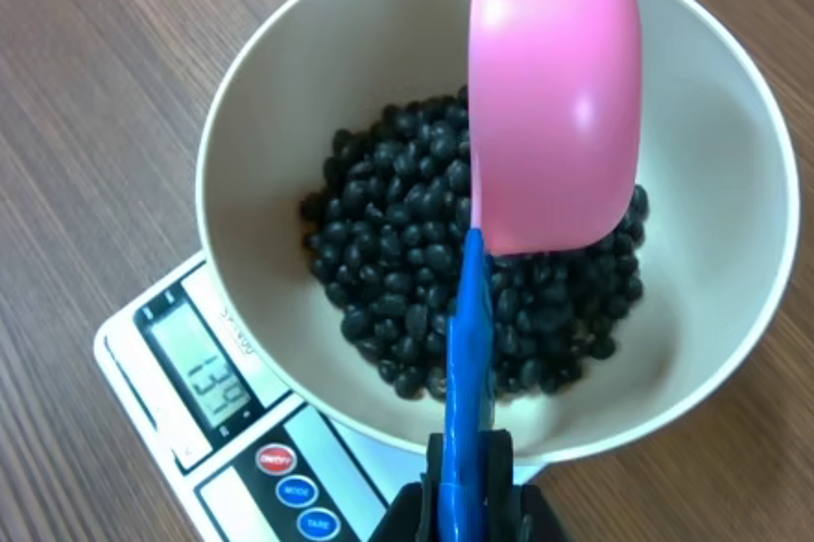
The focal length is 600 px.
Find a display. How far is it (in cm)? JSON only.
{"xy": [205, 371], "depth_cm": 23.2}
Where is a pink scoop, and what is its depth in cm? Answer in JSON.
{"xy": [552, 11], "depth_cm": 11.4}
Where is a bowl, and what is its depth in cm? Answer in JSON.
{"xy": [357, 48], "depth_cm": 20.7}
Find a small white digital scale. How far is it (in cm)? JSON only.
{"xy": [287, 482], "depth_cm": 21.8}
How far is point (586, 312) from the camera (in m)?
0.209
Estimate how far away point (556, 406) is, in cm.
19.7
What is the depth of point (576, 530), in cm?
23.3
